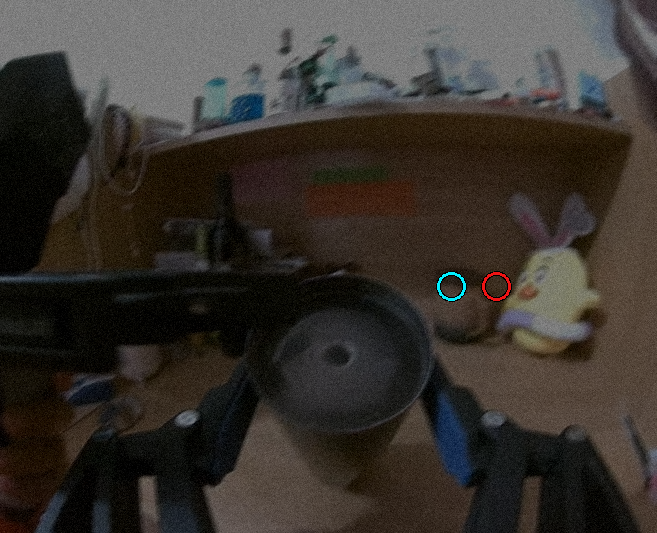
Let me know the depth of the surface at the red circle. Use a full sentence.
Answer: The depth of the surface at the red circle is 51.6 cm.
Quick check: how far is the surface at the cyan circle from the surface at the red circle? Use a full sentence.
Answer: Between the surface at the cyan circle and the surface at the red circle, the distance is 14.0 cm.
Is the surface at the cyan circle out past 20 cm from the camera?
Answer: Yes.
